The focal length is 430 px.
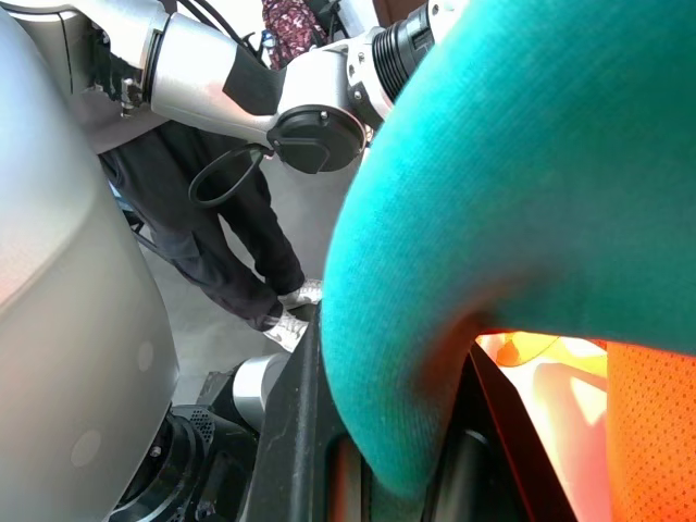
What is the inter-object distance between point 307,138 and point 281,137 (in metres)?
0.018

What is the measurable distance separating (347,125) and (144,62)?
134 mm

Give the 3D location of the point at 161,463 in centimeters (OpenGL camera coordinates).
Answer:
(-10.9, -12.2, -25.6)

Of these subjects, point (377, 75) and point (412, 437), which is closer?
point (412, 437)

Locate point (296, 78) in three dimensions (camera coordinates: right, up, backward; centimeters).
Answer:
(-3.2, 12.6, -29.7)

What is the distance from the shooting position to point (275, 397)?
66 millimetres

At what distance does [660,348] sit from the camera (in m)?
0.064

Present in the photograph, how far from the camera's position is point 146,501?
246mm

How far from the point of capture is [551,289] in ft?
0.194

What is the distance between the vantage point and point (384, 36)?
0.908ft

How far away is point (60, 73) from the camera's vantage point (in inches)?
10.10

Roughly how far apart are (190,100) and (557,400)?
28.5cm

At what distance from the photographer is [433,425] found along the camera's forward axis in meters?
0.061

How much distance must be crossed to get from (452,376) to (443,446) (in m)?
0.011

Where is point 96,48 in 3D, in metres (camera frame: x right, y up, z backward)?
(-0.150, 0.130, -0.259)

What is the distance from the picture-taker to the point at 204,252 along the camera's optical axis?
0.918 metres

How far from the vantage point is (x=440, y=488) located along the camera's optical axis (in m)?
0.061

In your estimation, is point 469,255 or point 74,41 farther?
point 74,41

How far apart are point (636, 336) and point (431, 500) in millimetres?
38

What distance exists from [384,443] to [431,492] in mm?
11

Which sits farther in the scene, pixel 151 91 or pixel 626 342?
pixel 151 91
